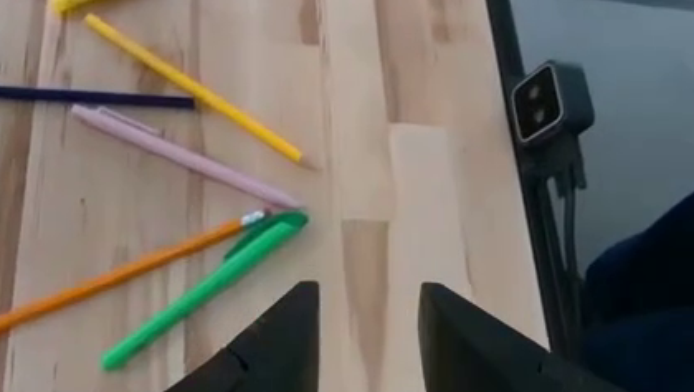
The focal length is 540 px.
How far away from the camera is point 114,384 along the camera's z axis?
0.906ft

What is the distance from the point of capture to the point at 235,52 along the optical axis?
1.190 ft

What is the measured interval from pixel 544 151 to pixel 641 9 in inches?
69.86

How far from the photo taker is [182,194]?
32.0 cm

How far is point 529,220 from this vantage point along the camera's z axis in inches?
15.00

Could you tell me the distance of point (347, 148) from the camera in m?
0.361

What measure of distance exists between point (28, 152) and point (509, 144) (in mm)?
319

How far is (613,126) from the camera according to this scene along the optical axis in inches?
63.45

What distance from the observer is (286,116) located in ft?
1.169

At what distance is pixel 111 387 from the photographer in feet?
0.904

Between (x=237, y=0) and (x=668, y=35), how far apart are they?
1881mm

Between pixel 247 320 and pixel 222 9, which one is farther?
pixel 222 9

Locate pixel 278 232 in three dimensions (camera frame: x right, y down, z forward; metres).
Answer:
(-0.041, 0.022, 0.316)

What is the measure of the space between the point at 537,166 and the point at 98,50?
12.08 inches

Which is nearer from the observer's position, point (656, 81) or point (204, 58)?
point (204, 58)

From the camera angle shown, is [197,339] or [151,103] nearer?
[197,339]

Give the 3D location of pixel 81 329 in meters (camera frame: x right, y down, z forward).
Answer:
(-0.143, 0.072, 0.280)

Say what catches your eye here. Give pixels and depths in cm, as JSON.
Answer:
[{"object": "dark pencil", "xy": [37, 93], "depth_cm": 31.3}, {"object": "green pen", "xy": [202, 293], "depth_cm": 29.8}, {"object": "orange pencil", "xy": [88, 290], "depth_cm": 28.4}, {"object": "pale pink pen", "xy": [185, 157], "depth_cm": 32.3}]
